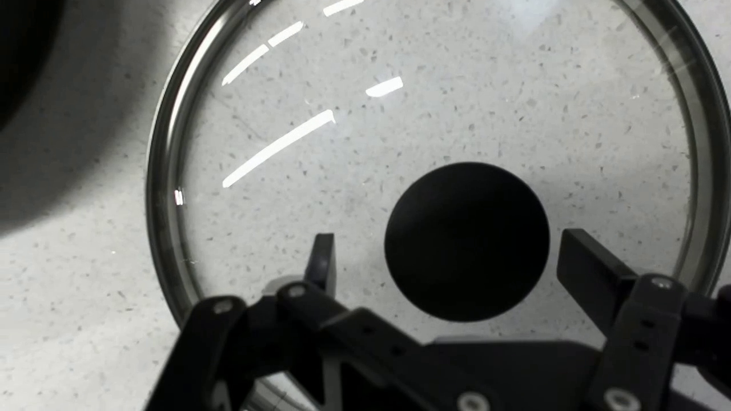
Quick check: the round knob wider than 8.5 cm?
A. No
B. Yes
A
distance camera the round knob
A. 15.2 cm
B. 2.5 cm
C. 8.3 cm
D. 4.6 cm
A
